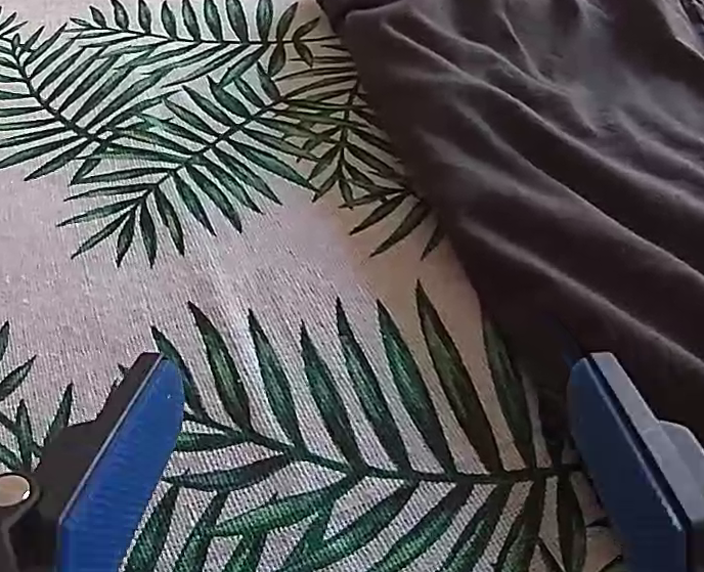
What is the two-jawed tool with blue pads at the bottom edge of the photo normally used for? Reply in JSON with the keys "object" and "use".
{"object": "gripper", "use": "grasping and holding objects"}

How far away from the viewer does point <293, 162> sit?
20.9 cm

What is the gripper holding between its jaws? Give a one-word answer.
Nothing

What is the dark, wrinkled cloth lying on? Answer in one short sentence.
The dark cloth is lying on a light fabric printed with green palm leaves.

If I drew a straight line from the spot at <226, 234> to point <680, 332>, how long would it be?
13.4 cm

